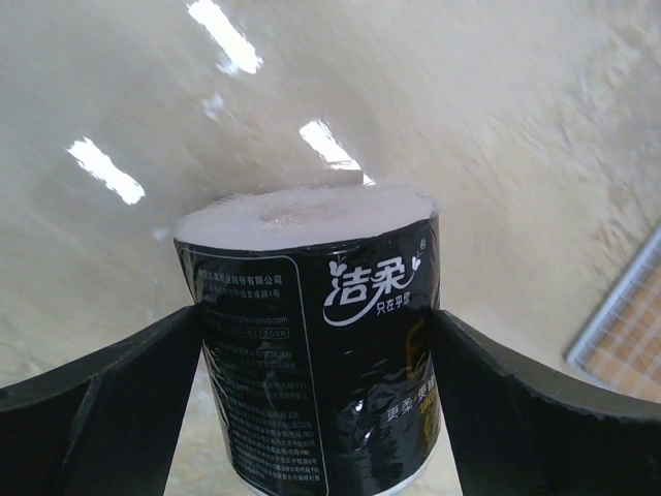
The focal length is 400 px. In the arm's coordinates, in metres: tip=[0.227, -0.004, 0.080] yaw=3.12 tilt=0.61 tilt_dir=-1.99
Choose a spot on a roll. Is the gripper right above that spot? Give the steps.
Roll: at (313, 283)
Going straight down, the gripper lands at: (314, 317)
Gap right in the image ≈ -0.008 m
Gap up in the image ≈ 0.026 m
Image right, in the arm's axes = (cos(yaw), sin(yaw)) = (cos(3.12), sin(3.12)) = (-1.000, 0.022)
Image up, in the arm's axes = (-sin(yaw), cos(yaw)) = (-0.022, -1.000)
Move = gap right × image right + gap up × image up = -0.008 × (-1.000, 0.022) + 0.026 × (-0.022, -1.000) = (0.007, -0.026) m
Goal = tip + move = (0.227, -0.004) + (0.007, -0.026) = (0.234, -0.030) m
Length of the move = √(0.007² + (-0.026)²) = 0.027 m
Lined up (within 0.02 m)? 0.027 ≥ 0.02, so no
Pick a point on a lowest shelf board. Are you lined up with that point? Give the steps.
Lowest shelf board: at (616, 350)
Going straight down, the gripper lands at: (314, 317)
Gap right in the image ≈ 0.226 m
Gap up in the image ≈ -0.077 m
Image right, in the arm's axes = (cos(yaw), sin(yaw)) = (cos(3.12), sin(3.12)) = (-1.000, 0.022)
Image up, in the arm's axes = (-sin(yaw), cos(yaw)) = (-0.022, -1.000)
Move = gap right × image right + gap up × image up = 0.226 × (-1.000, 0.022) + (-0.077) × (-0.022, -1.000) = (-0.224, 0.082) m
Goal = tip + move = (0.227, -0.004) + (-0.224, 0.082) = (0.003, 0.078) m
Length of the move = √((-0.224)² + 0.082²) = 0.239 m
Lined up (within 0.02 m)? 0.239 ≥ 0.02, so no
